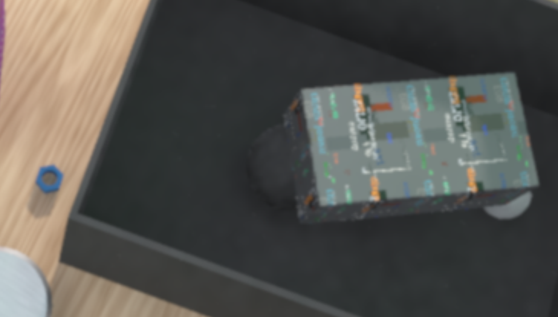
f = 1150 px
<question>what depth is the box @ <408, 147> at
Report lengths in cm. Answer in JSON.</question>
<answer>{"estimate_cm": 81.0}</answer>
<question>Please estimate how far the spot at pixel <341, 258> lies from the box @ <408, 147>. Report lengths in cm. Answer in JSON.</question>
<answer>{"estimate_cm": 14.2}</answer>
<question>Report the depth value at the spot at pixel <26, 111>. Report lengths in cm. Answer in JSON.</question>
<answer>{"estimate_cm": 89.3}</answer>
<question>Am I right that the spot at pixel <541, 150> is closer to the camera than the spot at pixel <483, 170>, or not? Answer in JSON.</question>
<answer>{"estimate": false}</answer>
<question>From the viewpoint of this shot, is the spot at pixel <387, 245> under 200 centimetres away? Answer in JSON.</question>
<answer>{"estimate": true}</answer>
